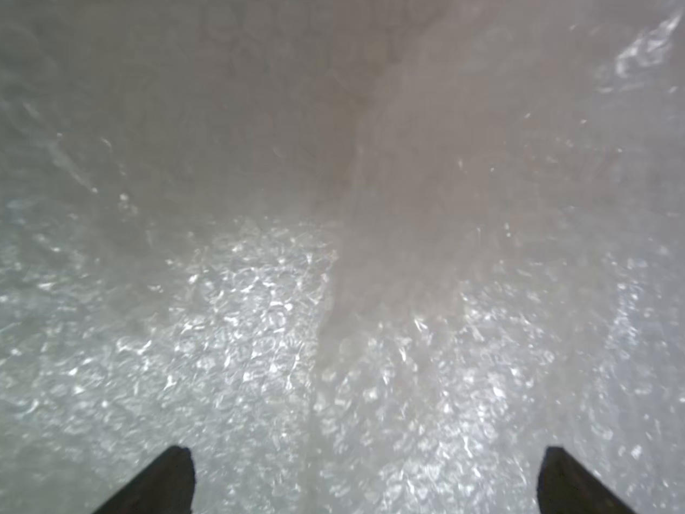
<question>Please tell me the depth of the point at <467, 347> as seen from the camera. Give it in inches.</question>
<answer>6.2 inches</answer>
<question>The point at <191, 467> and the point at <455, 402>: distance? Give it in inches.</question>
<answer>4.5 inches</answer>
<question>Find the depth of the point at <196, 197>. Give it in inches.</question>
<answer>5.2 inches</answer>
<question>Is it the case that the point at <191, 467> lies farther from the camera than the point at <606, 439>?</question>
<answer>nope</answer>
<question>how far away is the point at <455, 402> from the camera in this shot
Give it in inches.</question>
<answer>6.5 inches</answer>
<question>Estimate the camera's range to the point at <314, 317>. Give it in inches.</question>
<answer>5.9 inches</answer>
